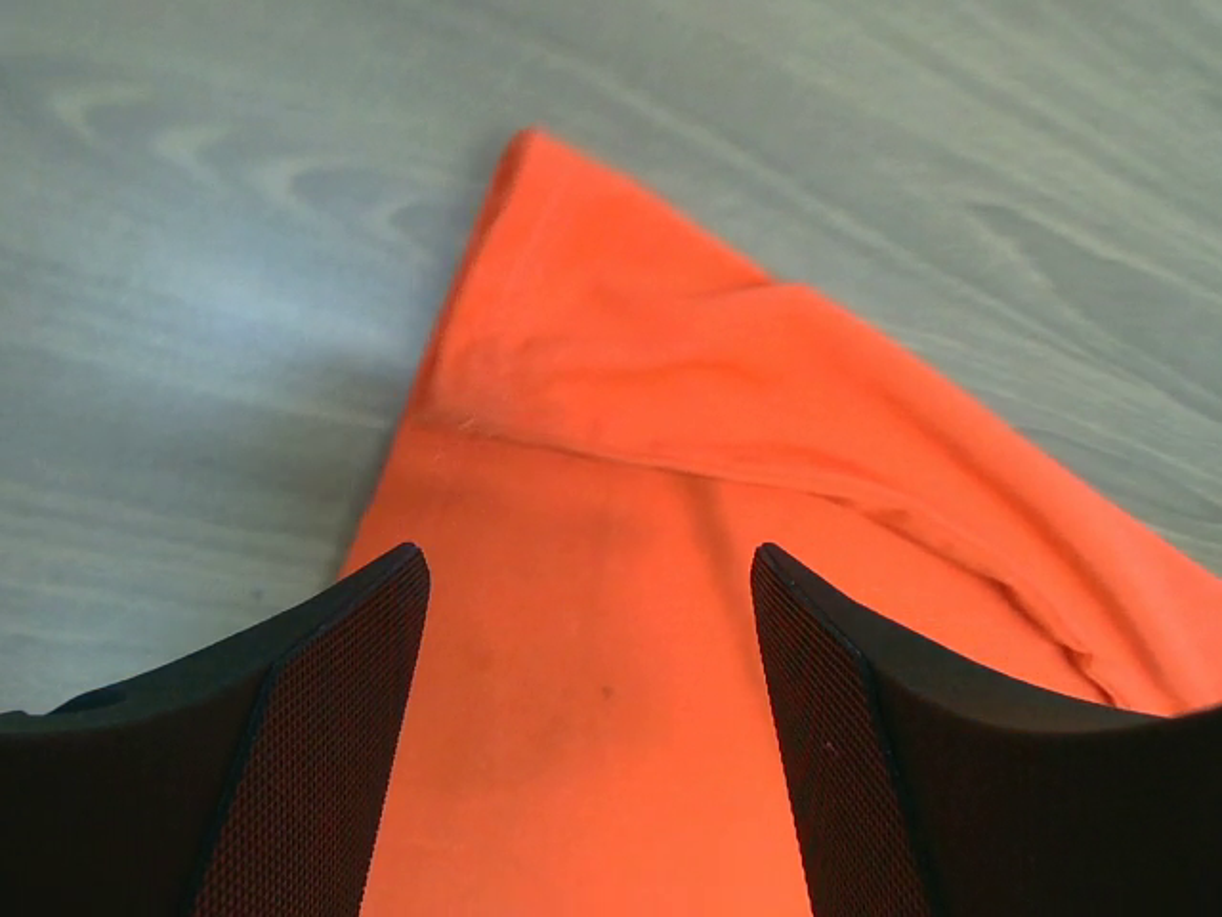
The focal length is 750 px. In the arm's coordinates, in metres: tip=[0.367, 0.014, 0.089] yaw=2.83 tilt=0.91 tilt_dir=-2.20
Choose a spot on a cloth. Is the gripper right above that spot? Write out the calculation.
Cloth: pixel (638, 409)
Spot straight below the gripper: (502, 515)
Error right in the image ~ 0.040 m
Error up in the image ~ 0.031 m
Image right, in the arm's axes = (cos(yaw), sin(yaw)) = (cos(2.83), sin(2.83)) = (-0.952, 0.307)
Image up, in the arm's axes = (-sin(yaw), cos(yaw)) = (-0.307, -0.952)
Move = error right * image right + error up * image up = 0.040 * (-0.952, 0.307) + 0.031 * (-0.307, -0.952) = (-0.048, -0.017) m
New position = tip + move = (0.367, 0.014) + (-0.048, -0.017) = (0.319, -0.003) m
Distance to move = sqrt((-0.048)**2 + (-0.017)**2) = 0.051 m
Lined up (within 0.02 m)? 0.051 >= 0.02, so no
